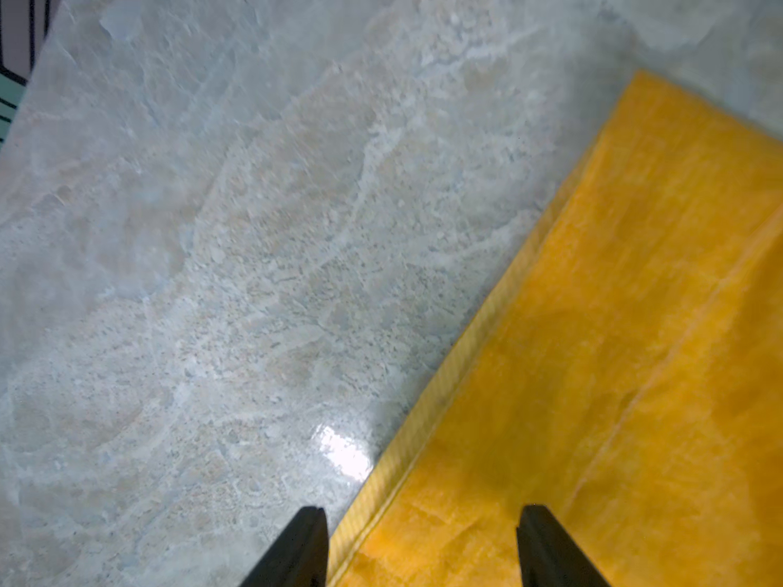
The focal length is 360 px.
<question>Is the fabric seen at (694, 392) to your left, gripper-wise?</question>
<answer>no</answer>
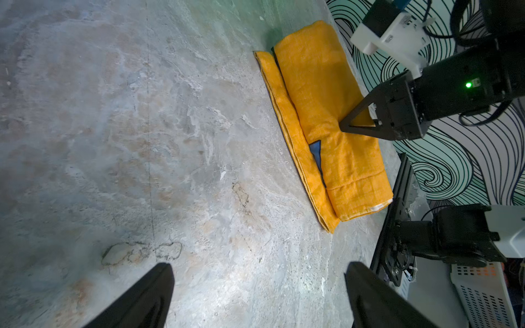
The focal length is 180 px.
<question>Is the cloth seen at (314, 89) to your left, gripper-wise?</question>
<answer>no</answer>
